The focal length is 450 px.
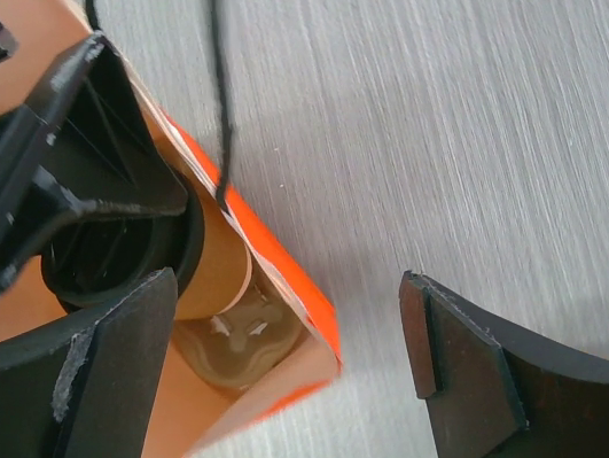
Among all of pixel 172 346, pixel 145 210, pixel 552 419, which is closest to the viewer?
pixel 552 419

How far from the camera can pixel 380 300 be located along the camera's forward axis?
1.321ft

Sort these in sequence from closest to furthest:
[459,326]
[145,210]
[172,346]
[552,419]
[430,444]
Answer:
1. [552,419]
2. [459,326]
3. [145,210]
4. [172,346]
5. [430,444]

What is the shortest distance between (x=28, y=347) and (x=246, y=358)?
0.318 meters

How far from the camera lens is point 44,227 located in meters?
0.112

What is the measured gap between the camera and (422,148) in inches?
16.25

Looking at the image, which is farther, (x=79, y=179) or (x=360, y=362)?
(x=360, y=362)

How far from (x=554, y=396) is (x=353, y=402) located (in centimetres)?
35.4

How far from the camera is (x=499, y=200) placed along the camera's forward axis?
405mm

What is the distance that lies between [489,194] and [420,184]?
6.2 centimetres

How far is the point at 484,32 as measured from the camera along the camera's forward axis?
0.419 metres

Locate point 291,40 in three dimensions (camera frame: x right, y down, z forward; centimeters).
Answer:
(-1.2, -17.9, 42.8)

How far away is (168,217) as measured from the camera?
20.0 cm

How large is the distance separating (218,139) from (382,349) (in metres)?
0.245

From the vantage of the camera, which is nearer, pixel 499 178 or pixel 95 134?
pixel 95 134

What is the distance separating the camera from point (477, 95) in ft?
1.359

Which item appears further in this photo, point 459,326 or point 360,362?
point 360,362

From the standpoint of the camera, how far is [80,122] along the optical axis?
149 mm

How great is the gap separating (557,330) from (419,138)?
0.683 ft

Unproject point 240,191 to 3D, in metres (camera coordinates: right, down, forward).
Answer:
(-0.060, -0.035, 0.417)

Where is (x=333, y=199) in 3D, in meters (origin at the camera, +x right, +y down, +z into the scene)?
(0.026, -0.027, 0.413)

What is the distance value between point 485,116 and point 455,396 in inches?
14.22

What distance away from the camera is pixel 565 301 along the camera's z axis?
1.295ft
